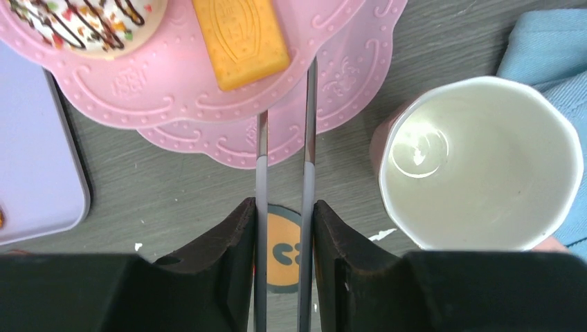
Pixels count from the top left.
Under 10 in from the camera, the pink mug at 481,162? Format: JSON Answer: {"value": true}
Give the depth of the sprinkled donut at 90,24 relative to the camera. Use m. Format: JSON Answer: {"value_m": 0.120}
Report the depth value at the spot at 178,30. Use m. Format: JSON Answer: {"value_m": 0.138}
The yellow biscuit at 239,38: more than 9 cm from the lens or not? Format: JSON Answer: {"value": true}
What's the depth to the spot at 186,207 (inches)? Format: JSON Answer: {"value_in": 11.1}
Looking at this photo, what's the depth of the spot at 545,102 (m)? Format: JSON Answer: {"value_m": 0.120}
